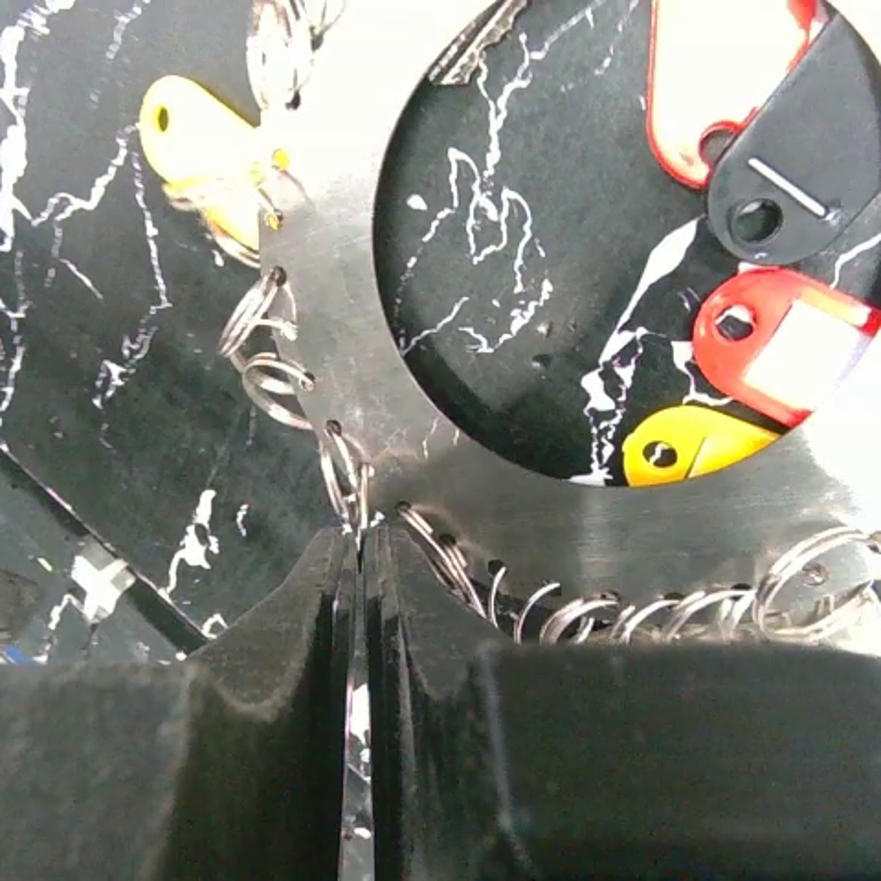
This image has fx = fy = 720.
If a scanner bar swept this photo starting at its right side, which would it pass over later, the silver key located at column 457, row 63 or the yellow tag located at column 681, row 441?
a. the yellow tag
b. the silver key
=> b.
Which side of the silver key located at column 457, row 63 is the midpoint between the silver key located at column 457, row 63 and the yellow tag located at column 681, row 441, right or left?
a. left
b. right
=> b.
